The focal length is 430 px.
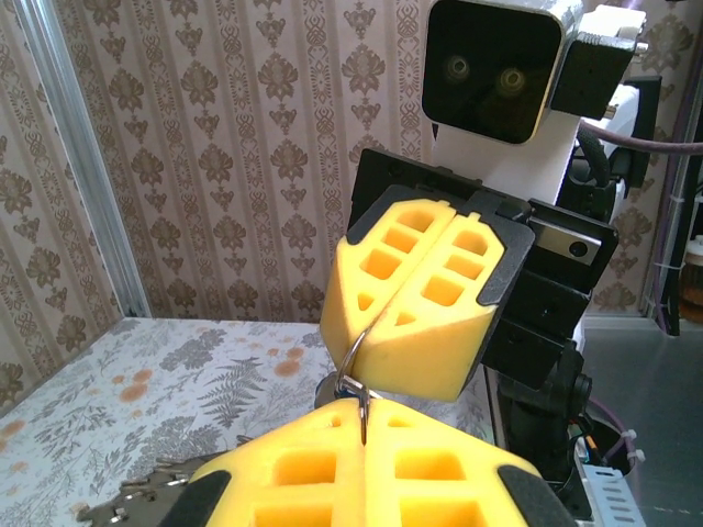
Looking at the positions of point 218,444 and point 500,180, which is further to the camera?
point 218,444

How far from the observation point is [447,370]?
11.7cm

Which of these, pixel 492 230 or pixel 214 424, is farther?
pixel 214 424

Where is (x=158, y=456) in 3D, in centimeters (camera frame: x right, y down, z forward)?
(-25.1, 24.5, 54.1)

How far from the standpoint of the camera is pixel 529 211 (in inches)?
5.86

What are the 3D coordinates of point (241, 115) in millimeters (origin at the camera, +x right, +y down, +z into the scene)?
(-195, -254, 730)

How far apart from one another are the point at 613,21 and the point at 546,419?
411 millimetres

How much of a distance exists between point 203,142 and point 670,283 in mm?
821

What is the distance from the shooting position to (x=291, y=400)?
0.618m

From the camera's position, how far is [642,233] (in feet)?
2.263

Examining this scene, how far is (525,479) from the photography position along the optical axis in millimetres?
61

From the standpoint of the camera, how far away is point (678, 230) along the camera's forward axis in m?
0.646

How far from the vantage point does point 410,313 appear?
11.2 cm

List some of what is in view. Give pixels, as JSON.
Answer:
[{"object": "key", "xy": [332, 389]}, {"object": "keyring", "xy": [345, 365]}]

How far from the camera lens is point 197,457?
0.535 m

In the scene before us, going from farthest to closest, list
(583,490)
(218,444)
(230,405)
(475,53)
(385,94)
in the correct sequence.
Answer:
(385,94) → (230,405) → (218,444) → (583,490) → (475,53)

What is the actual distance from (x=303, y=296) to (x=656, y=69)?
0.682 metres

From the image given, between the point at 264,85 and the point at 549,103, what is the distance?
25.54 inches
